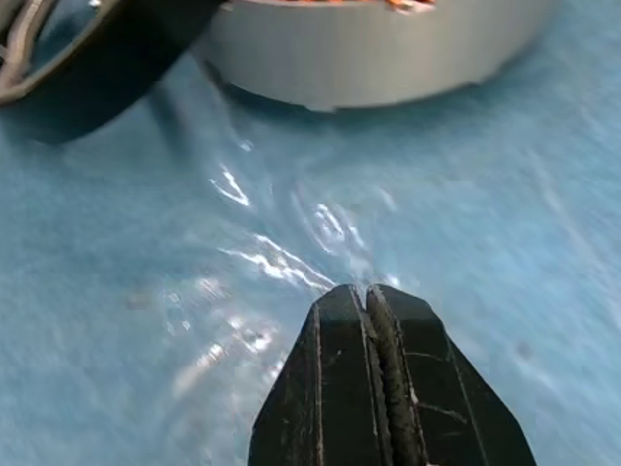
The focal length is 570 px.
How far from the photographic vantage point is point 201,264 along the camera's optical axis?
0.11 metres

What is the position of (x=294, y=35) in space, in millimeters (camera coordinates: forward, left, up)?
(114, 3, 39)

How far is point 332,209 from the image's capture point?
0.387ft

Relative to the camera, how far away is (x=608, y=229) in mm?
110

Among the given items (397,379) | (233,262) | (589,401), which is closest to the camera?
(397,379)

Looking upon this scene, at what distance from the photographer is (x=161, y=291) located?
0.362ft

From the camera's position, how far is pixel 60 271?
115mm

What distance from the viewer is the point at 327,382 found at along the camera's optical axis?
0.226 feet

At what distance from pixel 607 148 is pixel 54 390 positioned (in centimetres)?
11.9

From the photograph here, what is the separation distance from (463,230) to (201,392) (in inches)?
2.30

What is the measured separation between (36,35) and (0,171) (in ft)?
0.11

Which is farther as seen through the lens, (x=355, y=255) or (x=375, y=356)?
(x=355, y=255)

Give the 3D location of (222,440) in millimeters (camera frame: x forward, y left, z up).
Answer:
(92, 15, -34)

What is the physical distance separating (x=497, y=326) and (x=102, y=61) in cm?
8.5

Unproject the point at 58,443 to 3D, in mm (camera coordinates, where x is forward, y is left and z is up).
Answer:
(94, 43, -36)

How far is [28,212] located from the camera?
12.4 centimetres

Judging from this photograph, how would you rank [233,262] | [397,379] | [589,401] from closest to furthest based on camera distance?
1. [397,379]
2. [589,401]
3. [233,262]

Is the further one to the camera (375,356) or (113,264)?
(113,264)

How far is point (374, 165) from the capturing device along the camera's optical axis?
12.3cm

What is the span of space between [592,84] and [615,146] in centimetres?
1.8

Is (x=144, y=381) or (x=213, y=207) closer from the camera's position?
(x=144, y=381)

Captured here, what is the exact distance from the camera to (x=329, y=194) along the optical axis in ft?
0.39
